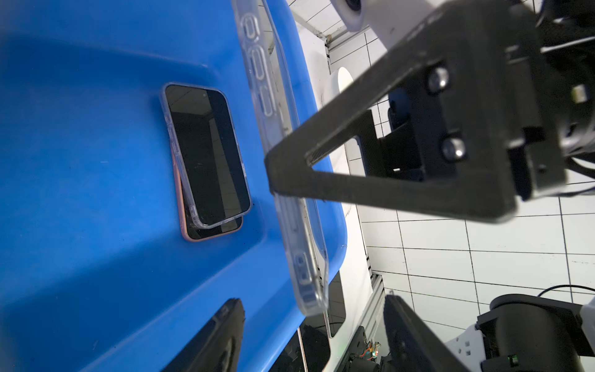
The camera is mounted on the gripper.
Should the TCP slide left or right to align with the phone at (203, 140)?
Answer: Left, as far as I can tell.
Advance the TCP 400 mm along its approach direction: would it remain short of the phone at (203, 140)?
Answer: no
